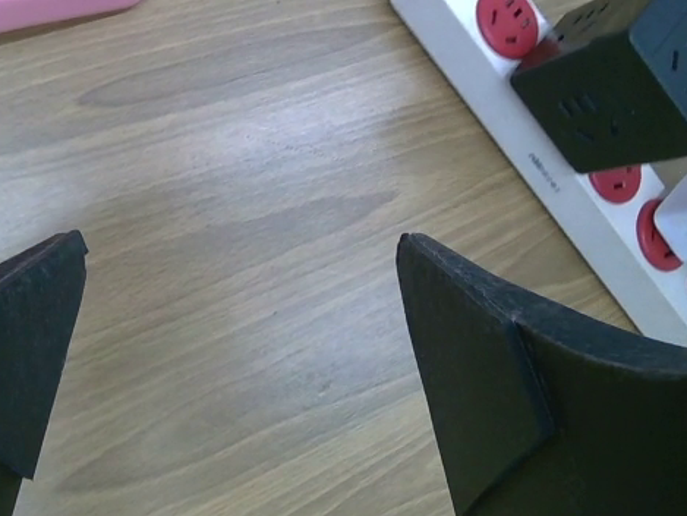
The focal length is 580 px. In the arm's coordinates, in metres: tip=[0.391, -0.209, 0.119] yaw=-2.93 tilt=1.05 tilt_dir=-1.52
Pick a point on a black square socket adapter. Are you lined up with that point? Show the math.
Black square socket adapter: at (626, 84)
Spot straight below the gripper: (184, 251)
Offset right in the picture: about 0.153 m
Offset up in the picture: about 0.061 m
Picture right, in the arm's axes = (cos(yaw), sin(yaw)) = (cos(-2.93), sin(-2.93)) = (-0.978, -0.210)
Picture up, in the arm's axes = (-sin(yaw), cos(yaw)) = (0.210, -0.978)
Move = offset right * picture right + offset up * picture up = 0.153 * (-0.978, -0.210) + 0.061 * (0.210, -0.978) = (-0.137, -0.092) m
Goal = tip + move = (0.391, -0.209) + (-0.137, -0.092) = (0.254, -0.301) m
Distance to move = sqrt((-0.137)^2 + (-0.092)^2) = 0.165 m
Lined up (within 0.02 m)? 0.165 >= 0.02, so no
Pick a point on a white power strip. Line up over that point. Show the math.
White power strip: at (677, 305)
Spot straight below the gripper: (184, 251)
Offset right in the picture: about 0.242 m
Offset up in the picture: about -0.027 m
Picture right, in the arm's axes = (cos(yaw), sin(yaw)) = (cos(-2.93), sin(-2.93)) = (-0.978, -0.210)
Picture up, in the arm's axes = (-sin(yaw), cos(yaw)) = (0.210, -0.978)
Move = offset right * picture right + offset up * picture up = 0.242 * (-0.978, -0.210) + (-0.027) * (0.210, -0.978) = (-0.242, -0.024) m
Goal = tip + move = (0.391, -0.209) + (-0.242, -0.024) = (0.149, -0.233) m
Distance to move = sqrt((-0.242)^2 + (-0.024)^2) = 0.243 m
Lined up already (within 0.02 m)? 0.243 >= 0.02, so no
